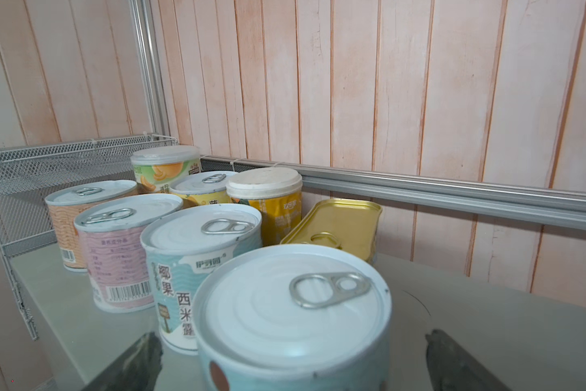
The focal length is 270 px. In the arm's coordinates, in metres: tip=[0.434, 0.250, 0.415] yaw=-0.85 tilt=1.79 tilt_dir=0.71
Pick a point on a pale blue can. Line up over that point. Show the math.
Pale blue can: at (292, 332)
Going straight down, the gripper lands at: (288, 345)
Error right in the image ≈ 0.002 m
Error up in the image ≈ -0.006 m, after correcting for the viewing angle (in raw pixels, the point is above the landing spot)
Image right, in the arm's axes = (cos(yaw), sin(yaw)) = (cos(-0.85), sin(-0.85)) = (0.660, -0.751)
Image up, in the arm's axes = (-sin(yaw), cos(yaw)) = (0.751, 0.660)
Move = error right × image right + error up × image up = 0.002 × (0.660, -0.751) + (-0.006) × (0.751, 0.660) = (-0.003, -0.005) m
New position = tip + move = (0.434, 0.250) + (-0.003, -0.005) = (0.431, 0.245) m
Distance to move = √((-0.003)² + (-0.005)²) = 0.006 m
Lined up before moving (within 0.02 m)? 0.006 < 0.02, so yes
